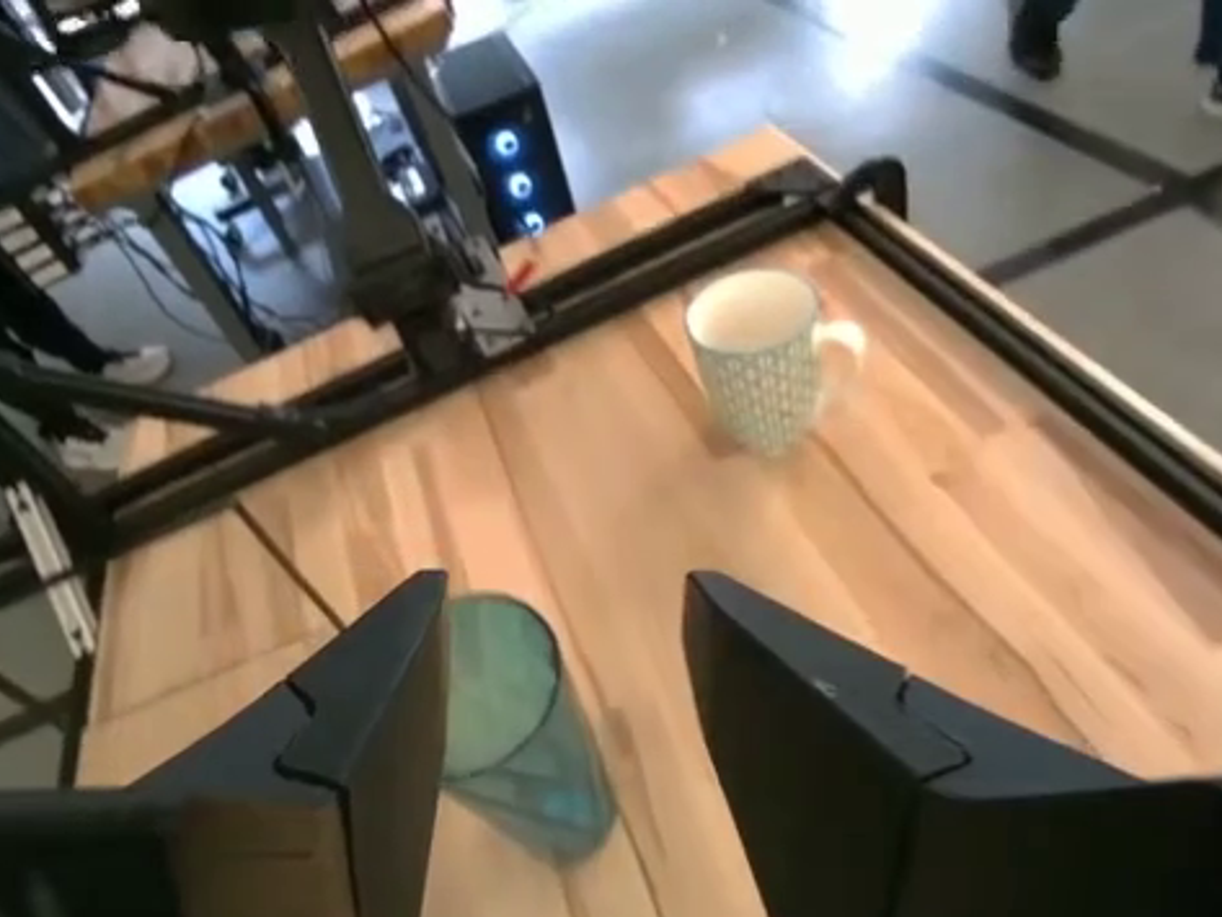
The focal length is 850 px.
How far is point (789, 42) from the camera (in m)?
2.80
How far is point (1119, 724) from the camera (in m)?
0.41
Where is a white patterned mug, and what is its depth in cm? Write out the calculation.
Location: (760, 334)
Endpoints: (697, 294), (824, 408)
Size in the image = sqrt((824 - 697)^2 + (408 - 294)^2) = 171 px
True size ≈ 11.6 cm
Distance from the camera = focal length * true size / size in the image = 850 * 11.6 / 171 = 57.7 cm
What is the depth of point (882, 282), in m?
0.67
